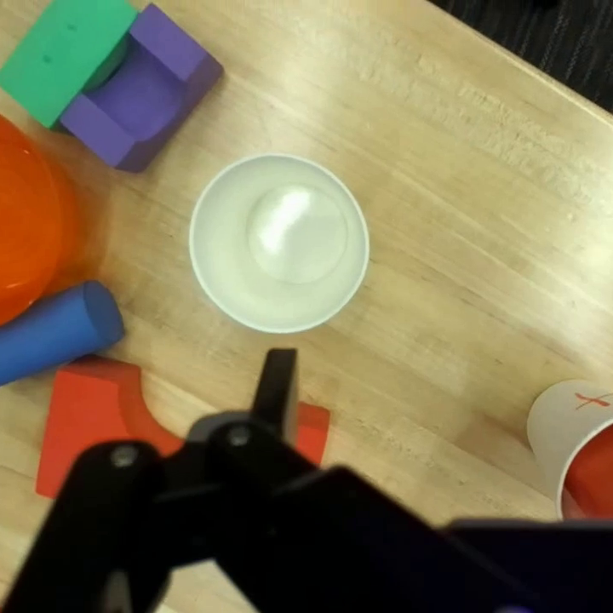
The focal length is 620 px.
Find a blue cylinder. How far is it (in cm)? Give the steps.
Location: (40, 332)
Edge pixels: (28, 310), (53, 369)
Apparent size = √((53 - 28)² + (369 - 310)²) = 64 px
True size ≈ 3.4 cm
Distance from the camera = focal length × true size / apparent size = 620 × 3.4 / 64 = 32.9 cm
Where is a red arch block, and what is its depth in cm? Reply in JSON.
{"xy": [93, 418], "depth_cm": 34.0}
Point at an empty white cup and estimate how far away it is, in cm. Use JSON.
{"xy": [279, 243], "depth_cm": 32.8}
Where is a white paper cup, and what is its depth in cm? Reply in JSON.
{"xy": [565, 425], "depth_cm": 31.5}
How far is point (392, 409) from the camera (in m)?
0.377
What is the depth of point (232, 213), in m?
0.300
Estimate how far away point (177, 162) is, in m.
0.355
